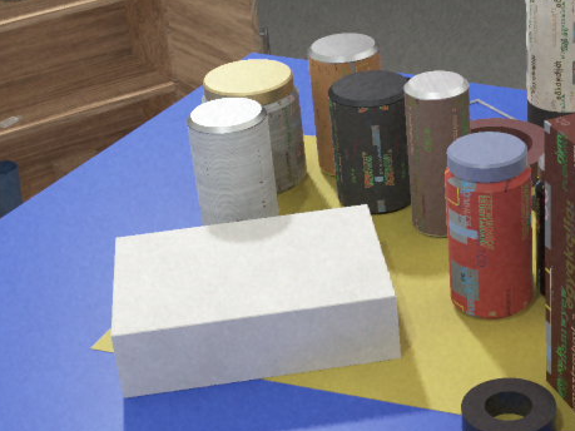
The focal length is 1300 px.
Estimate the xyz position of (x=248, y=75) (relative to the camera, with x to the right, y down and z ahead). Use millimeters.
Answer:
(-35, -126, 1185)

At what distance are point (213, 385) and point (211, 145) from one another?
21.0 centimetres

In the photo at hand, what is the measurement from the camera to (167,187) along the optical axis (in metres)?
1.241

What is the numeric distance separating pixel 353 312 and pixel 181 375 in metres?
0.132

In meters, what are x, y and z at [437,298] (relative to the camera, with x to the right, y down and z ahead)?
(0.118, 0.065, 1.019)

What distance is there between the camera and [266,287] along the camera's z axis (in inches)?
37.61

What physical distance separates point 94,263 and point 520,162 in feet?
1.294

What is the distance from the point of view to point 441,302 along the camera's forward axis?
1013 millimetres

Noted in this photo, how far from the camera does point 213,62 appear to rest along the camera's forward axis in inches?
94.29

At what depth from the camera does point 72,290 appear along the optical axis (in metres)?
1.091

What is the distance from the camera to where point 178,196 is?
4.012ft

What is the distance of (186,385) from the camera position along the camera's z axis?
945 mm

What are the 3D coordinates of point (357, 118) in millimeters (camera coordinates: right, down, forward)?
(59, -82, 1104)

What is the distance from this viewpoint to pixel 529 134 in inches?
47.48

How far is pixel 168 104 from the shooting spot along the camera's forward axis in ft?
8.554
